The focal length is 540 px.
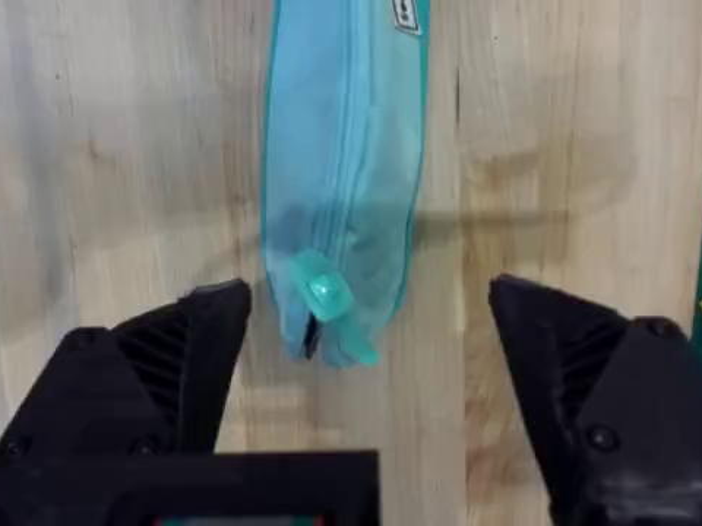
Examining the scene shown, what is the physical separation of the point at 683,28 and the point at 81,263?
14.63 inches

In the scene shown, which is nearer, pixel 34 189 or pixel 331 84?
pixel 331 84

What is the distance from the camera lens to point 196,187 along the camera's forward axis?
312 millimetres

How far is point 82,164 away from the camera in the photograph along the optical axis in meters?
0.312

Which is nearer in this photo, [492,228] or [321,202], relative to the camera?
[321,202]

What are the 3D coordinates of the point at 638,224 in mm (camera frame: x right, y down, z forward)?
(170, -23, 311)

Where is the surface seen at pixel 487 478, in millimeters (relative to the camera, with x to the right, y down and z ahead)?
(87, 137, 338)

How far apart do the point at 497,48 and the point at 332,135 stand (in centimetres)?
13.7

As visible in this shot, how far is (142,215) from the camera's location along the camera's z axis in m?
0.316

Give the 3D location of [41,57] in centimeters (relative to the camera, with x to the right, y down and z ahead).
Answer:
(-17.3, -11.5, 30.2)

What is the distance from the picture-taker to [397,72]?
239 mm

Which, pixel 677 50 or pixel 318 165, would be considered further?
pixel 677 50

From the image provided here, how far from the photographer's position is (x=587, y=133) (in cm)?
30.3

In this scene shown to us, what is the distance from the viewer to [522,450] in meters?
0.335

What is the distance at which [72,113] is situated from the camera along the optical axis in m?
0.307

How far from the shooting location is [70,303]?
0.325 meters

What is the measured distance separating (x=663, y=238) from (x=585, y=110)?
0.090 m

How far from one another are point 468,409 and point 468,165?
0.491 ft

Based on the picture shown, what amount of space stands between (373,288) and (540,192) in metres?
0.126

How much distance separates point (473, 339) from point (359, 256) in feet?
0.419

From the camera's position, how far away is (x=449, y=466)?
337 millimetres
